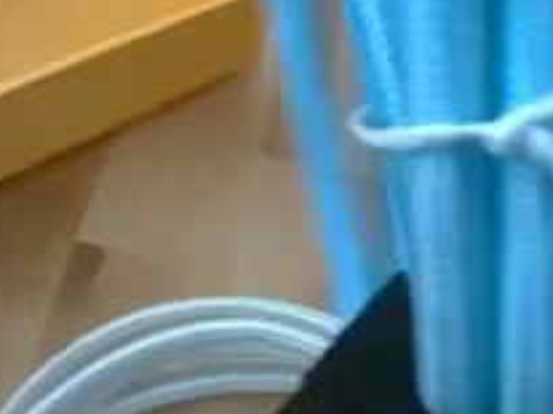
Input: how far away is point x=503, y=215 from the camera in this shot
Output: 0.069 meters.
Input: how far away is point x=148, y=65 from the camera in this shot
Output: 0.258 meters.
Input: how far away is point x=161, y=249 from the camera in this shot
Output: 0.267 meters.
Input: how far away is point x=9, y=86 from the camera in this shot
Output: 0.225 meters.
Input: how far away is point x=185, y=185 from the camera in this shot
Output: 0.281 meters.
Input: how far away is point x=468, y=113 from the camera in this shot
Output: 0.069 meters.
